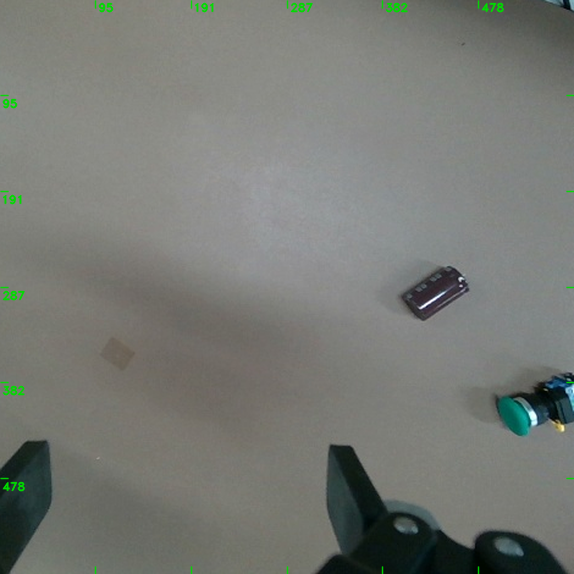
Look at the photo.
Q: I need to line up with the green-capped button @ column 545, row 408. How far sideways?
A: right 31.4 cm
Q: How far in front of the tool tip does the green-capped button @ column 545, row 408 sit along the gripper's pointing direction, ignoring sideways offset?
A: 26.3 cm
